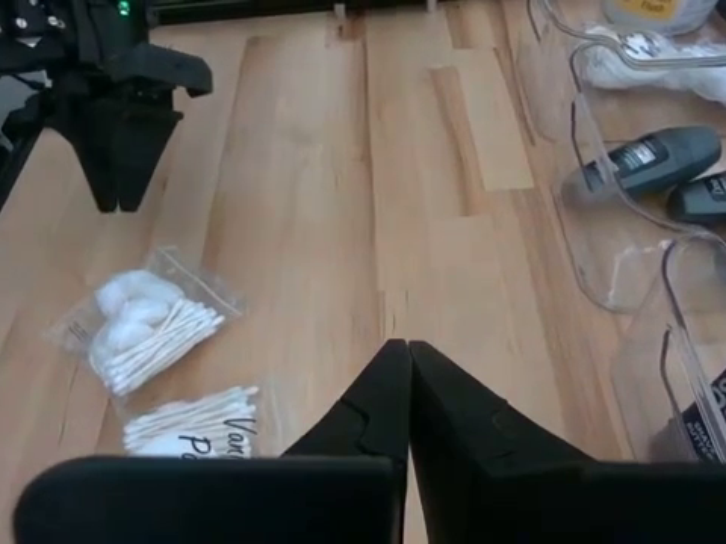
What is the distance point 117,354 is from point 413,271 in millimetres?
210

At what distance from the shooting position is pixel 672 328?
8.88 inches

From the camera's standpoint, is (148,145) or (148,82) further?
(148,145)

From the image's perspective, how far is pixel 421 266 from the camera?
0.368m

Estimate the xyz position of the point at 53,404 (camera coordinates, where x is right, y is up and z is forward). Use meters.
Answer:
(-0.208, -0.089, 0.328)

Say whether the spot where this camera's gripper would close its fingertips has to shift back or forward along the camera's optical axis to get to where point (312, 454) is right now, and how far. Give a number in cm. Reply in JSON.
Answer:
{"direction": "back", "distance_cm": 5.0}

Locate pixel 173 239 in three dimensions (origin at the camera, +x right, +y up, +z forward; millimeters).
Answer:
(-155, 26, 401)

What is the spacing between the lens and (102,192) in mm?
361

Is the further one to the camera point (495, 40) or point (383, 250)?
point (495, 40)

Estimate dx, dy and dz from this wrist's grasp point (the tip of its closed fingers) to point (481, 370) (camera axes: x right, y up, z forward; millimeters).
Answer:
(66, -46, 211)

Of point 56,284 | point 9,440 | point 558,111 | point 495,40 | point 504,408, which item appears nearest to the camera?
point 504,408

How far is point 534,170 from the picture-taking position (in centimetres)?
41.6

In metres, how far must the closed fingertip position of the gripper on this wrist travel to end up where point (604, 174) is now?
0.224

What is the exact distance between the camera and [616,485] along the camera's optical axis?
3.4 cm

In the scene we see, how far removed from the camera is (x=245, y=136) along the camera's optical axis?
0.466 meters

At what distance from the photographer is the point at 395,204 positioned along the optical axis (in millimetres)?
405

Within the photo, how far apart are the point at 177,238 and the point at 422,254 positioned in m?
0.199

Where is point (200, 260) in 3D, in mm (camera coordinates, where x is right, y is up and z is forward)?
(-128, 9, 387)

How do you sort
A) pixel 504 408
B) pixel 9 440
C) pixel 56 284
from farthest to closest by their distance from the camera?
1. pixel 56 284
2. pixel 9 440
3. pixel 504 408

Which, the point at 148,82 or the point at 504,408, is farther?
the point at 148,82

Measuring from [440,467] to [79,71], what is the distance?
1.172 feet

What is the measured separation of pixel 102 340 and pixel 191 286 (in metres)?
0.073

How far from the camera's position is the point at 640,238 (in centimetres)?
36.9

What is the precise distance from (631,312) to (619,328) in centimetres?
1.7

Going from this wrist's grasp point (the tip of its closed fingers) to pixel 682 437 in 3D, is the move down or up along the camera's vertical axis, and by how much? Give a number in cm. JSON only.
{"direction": "down", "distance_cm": 6.1}

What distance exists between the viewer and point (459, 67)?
19.82 inches

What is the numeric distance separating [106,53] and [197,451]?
248 millimetres
